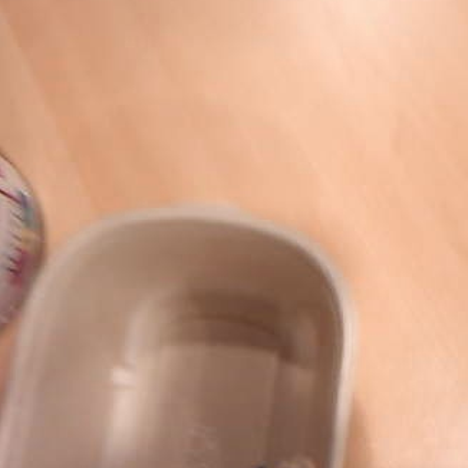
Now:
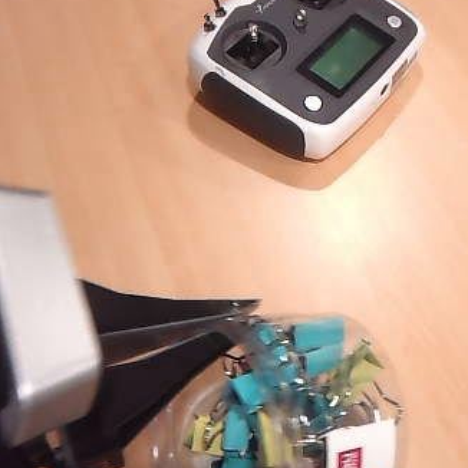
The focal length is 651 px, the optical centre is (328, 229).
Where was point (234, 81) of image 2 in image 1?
out of view
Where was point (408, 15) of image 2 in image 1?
out of view
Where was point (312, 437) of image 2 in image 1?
moved
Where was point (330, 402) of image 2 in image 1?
moved
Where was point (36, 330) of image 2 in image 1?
out of view
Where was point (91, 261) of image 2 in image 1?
out of view
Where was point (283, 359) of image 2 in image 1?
moved
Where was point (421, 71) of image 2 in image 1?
out of view
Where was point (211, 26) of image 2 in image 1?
out of view
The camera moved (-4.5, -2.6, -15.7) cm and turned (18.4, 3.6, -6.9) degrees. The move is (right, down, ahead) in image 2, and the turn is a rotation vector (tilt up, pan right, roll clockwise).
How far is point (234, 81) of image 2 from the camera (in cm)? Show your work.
Same point in image 1: out of view, so can't triangulate
Depth by eye ≈ 51.0 cm
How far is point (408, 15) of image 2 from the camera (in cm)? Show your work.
Same point in image 1: out of view, so can't triangulate
Depth by eye ≈ 56.7 cm
